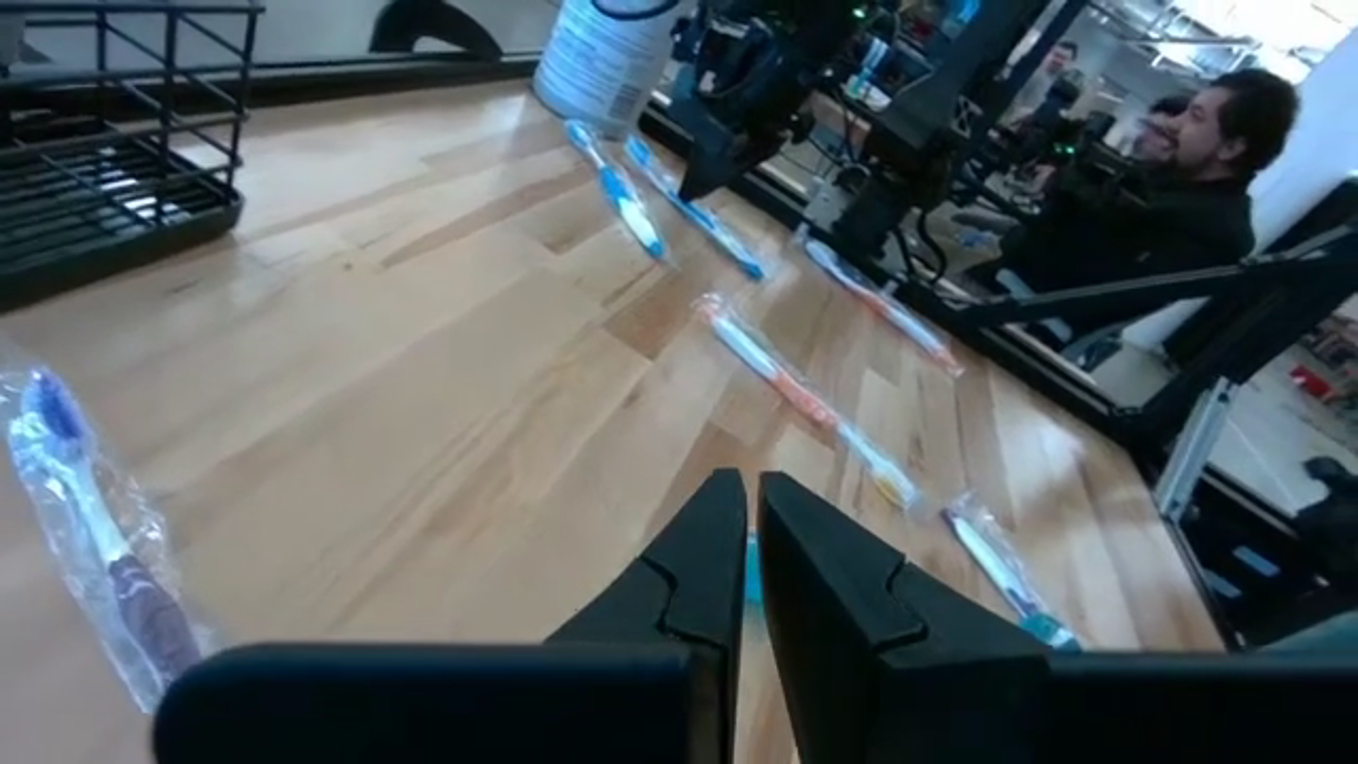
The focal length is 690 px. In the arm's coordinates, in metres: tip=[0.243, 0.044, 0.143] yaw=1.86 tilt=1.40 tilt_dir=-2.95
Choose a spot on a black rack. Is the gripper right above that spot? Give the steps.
Black rack: pixel (111, 202)
Where the gripper would land: below the image
Error right in the image ≈ -0.209 m
Error up in the image ≈ 0.192 m
Image right, in the arm's axes = (cos(yaw), sin(yaw)) = (cos(1.86), sin(1.86)) = (-0.285, 0.958)
Image up, in the arm's axes = (-sin(yaw), cos(yaw)) = (-0.958, -0.285)
Move = error right · image right + error up · image up = -0.209 · (-0.285, 0.958) + 0.192 · (-0.958, -0.285) = (-0.124, -0.255) m
New position = tip + move = (0.243, 0.044) + (-0.124, -0.255) = (0.119, -0.211) m
Distance to move = √((-0.124)² + (-0.255)²) = 0.284 m
Lined up (within 0.02 m)? 0.284 ≥ 0.02, so no
